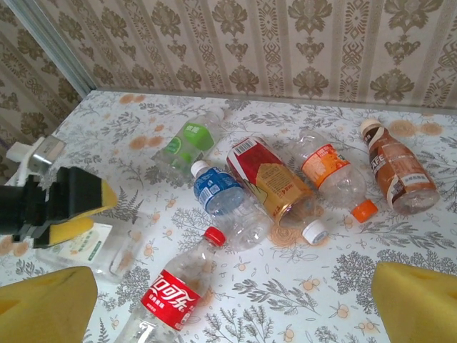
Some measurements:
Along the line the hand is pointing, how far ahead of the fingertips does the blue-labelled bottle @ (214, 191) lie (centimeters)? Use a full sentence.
For the fingertips to be even with the blue-labelled bottle @ (214, 191), the arm must advance 27.6 cm.
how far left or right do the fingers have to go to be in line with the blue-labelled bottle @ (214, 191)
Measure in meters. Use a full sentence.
The side offset from the fingertips to the blue-labelled bottle @ (214, 191) works out to 0.022 m left.
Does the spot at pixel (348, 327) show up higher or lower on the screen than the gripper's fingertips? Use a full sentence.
In the image, the spot at pixel (348, 327) appears lower than the gripper's fingertips.
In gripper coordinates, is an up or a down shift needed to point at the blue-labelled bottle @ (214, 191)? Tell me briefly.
Move down.
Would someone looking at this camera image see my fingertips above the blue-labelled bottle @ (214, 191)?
No.
